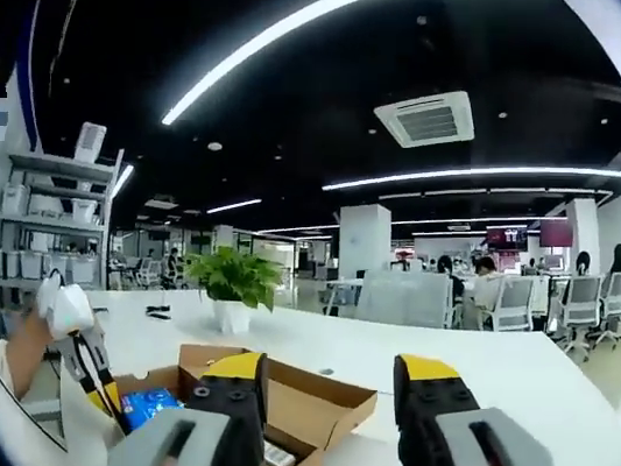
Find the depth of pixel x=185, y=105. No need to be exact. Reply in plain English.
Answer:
Looks like 2.1 meters.
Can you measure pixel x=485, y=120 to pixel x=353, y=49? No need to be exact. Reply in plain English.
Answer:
About 1.7 meters.
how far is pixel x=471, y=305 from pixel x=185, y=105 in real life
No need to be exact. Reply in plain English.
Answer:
Around 3.8 meters, point to point.
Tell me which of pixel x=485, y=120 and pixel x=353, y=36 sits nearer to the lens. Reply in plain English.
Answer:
Pixel x=353, y=36 is in front.
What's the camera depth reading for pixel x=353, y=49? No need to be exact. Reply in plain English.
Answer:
About 1.6 meters from the camera.
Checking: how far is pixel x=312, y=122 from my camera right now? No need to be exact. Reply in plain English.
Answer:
Close to 2.7 meters.
